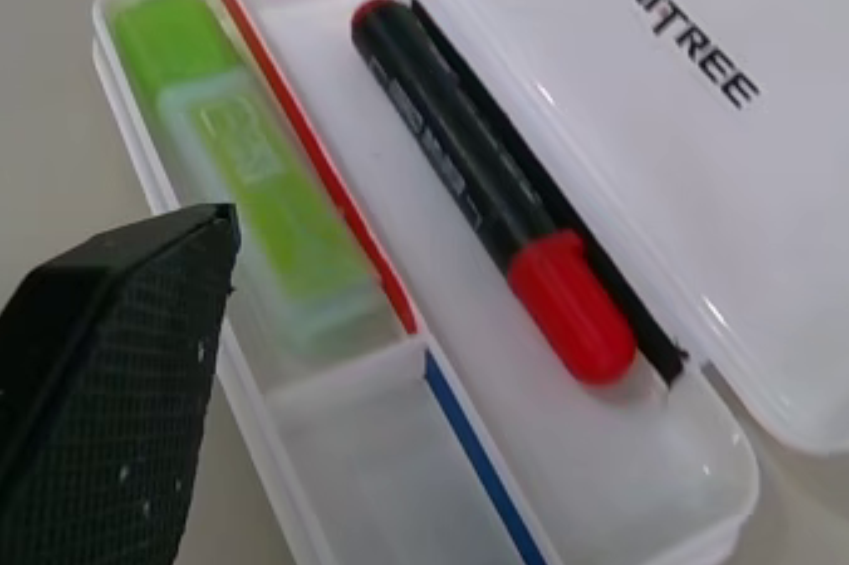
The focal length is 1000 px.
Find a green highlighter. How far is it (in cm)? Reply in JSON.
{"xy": [310, 277], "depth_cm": 20.6}
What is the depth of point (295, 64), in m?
0.274
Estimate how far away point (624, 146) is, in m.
0.231
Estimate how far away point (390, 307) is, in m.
0.210
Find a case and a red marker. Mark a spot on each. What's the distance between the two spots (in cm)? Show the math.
Case: pixel (734, 64), depth ≈ 20.8 cm
Red marker: pixel (538, 254), depth ≈ 21.9 cm
Difference across the image ≈ 5.8 cm
Depth difference = 21.9 - 20.8 = 1.1 cm
Straight-line distance = sqrt(difference across the image^2 + depth difference^2) = sqrt(5.8^2 + 1.1^2) = 5.9 cm
